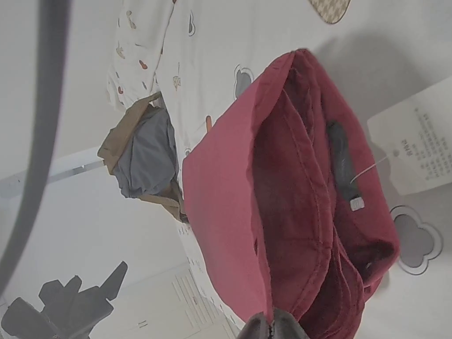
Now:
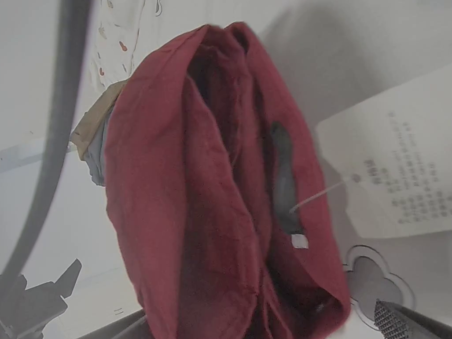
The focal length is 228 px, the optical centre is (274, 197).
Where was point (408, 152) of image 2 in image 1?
[427, 133]
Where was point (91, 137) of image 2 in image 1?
[121, 151]
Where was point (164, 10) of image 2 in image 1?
[198, 31]
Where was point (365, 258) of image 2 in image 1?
[402, 215]
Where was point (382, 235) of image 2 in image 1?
[415, 193]
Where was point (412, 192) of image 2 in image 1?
[432, 159]
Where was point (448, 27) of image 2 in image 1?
[447, 53]
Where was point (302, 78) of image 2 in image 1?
[348, 88]
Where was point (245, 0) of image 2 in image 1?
[294, 28]
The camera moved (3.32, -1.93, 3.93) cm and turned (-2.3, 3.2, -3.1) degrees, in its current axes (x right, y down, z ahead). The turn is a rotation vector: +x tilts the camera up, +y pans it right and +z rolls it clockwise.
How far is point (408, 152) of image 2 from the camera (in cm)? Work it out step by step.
In image 1: (427, 133)
Lens distortion: too large to triangulate
Depth ≈ 7.3 cm
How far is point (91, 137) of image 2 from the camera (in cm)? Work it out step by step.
In image 1: (121, 151)
Lens distortion: too large to triangulate
Depth ≈ 52.7 cm
